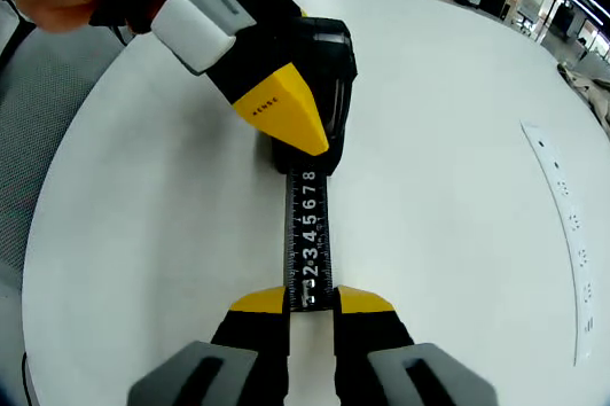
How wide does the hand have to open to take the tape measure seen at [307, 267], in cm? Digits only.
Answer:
2.2
